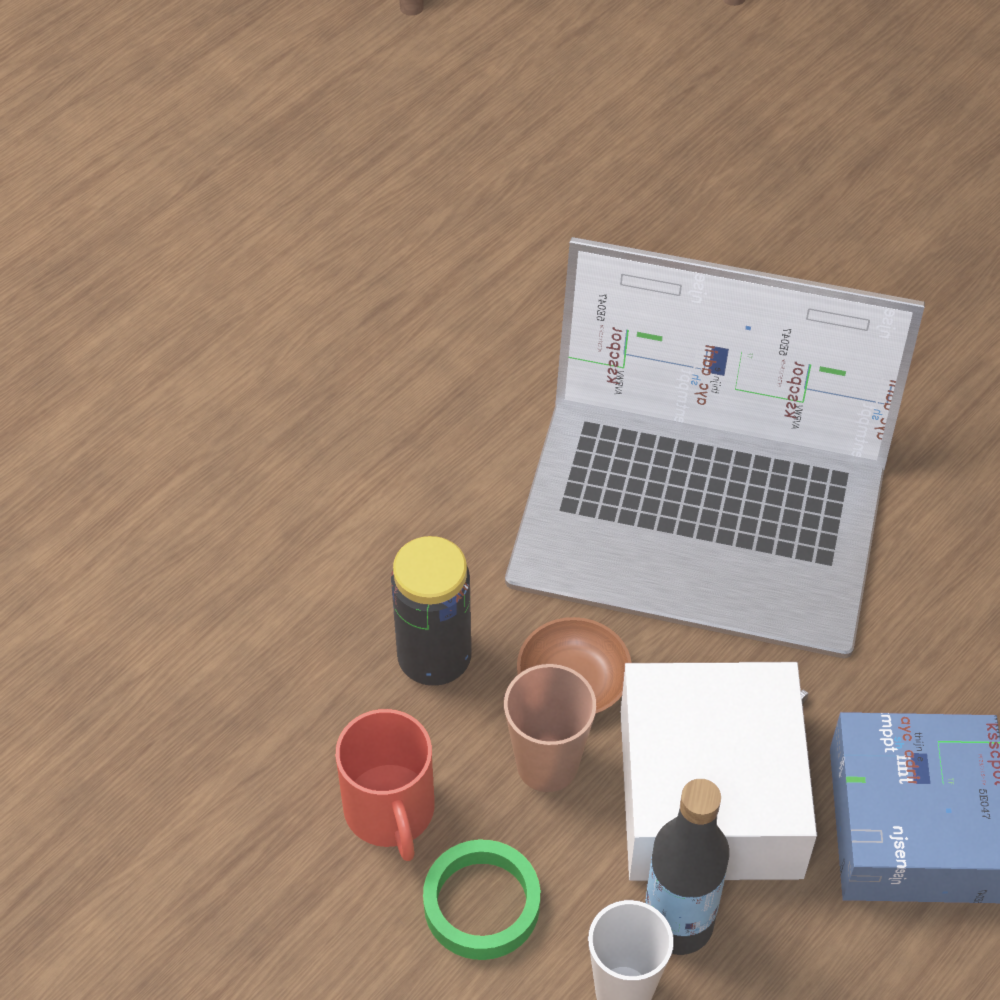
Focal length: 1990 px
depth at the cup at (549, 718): 5.8 feet
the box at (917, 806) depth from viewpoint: 5.5 feet
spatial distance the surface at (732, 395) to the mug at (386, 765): 1.6 feet
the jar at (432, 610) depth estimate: 5.6 feet
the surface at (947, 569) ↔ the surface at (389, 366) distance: 1.9 feet
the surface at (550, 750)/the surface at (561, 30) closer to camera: the surface at (550, 750)
